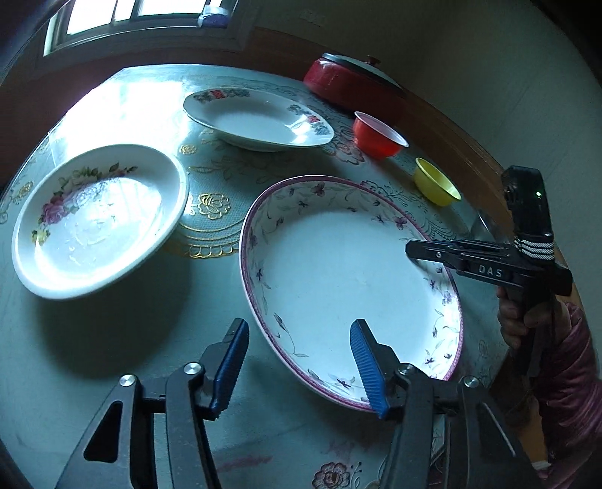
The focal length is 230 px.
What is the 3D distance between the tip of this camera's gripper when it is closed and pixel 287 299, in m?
0.024

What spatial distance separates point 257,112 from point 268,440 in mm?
385

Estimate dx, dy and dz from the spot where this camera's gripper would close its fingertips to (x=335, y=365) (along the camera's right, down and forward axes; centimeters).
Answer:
(2.2, 3.0, 0.4)

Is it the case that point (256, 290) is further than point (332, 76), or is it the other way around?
point (332, 76)

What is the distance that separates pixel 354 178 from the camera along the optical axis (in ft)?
0.985

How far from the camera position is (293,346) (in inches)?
5.08

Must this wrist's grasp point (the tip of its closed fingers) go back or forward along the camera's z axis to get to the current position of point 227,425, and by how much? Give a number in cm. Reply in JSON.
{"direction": "back", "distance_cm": 3.2}

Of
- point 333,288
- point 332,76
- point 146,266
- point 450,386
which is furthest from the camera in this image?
point 332,76

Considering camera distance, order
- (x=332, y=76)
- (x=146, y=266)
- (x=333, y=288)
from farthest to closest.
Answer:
1. (x=332, y=76)
2. (x=333, y=288)
3. (x=146, y=266)

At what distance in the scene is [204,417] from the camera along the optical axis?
60 mm

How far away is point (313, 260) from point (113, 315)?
14.8cm

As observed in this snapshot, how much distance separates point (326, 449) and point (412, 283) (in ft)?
0.541

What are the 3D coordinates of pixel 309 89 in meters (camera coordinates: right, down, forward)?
(0.028, -0.506, 0.538)

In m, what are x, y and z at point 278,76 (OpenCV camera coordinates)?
(-0.075, -0.635, 0.597)

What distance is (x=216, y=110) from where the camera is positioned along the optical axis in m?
0.252

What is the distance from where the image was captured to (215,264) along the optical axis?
0.153 m

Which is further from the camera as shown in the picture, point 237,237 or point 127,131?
point 127,131

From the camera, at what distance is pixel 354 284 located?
0.180 meters

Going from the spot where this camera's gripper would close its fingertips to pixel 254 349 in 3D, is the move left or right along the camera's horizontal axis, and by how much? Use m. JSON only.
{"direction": "left", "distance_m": 0.027}

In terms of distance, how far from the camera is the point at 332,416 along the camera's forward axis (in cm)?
12.1

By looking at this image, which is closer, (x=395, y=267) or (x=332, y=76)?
(x=395, y=267)

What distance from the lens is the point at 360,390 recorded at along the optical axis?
0.395 ft

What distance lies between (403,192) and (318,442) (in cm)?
36.2

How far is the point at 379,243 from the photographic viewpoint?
0.722 feet

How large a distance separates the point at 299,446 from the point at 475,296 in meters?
0.306

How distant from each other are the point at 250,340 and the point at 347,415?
3.17 inches

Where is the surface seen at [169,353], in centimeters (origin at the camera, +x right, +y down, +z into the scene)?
(-7.4, 5.2, 10.9)
